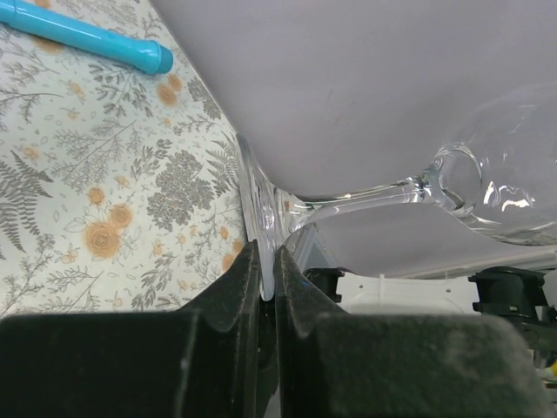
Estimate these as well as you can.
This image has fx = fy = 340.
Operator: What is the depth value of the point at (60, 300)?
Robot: ~0.354 m
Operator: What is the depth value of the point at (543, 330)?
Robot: ~0.404 m
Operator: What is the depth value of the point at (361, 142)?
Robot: ~0.674 m
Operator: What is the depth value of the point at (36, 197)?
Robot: ~0.365 m
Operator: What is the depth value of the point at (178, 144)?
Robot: ~0.560 m
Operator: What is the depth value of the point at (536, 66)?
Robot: ~0.497 m
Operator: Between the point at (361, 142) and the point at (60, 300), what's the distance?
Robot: ~0.561 m
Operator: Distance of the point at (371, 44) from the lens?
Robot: ~0.569 m
